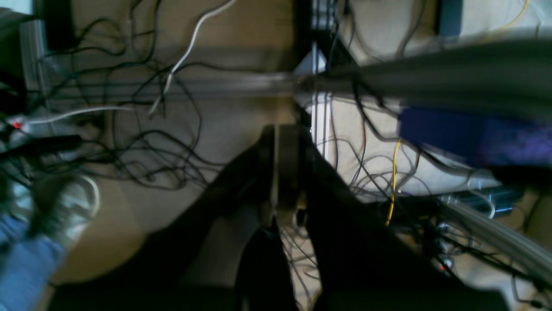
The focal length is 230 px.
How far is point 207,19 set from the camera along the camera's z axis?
1.830ft

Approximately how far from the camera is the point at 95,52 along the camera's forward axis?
0.525m

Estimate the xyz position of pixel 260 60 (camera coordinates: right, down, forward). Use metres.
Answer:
(-0.051, -0.245, 0.592)

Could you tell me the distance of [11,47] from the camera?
45.3cm

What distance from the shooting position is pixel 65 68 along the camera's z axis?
0.515 meters

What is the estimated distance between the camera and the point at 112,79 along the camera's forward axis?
564mm

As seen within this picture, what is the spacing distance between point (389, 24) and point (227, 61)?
41.7cm

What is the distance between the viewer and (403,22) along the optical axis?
58.7 centimetres

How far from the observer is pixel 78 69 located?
1.727ft

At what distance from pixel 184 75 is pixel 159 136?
0.187 meters

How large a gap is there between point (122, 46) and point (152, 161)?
0.988ft

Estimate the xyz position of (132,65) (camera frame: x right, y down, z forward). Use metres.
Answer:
(-0.361, -0.224, 0.567)

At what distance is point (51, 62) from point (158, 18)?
0.248 metres

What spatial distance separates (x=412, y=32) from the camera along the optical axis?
59.4cm

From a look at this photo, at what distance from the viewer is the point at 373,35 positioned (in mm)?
591

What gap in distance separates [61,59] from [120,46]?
12.2 centimetres

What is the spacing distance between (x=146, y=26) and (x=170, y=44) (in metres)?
0.060

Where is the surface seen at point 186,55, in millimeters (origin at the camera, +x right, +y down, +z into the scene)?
(-231, -251, 576)
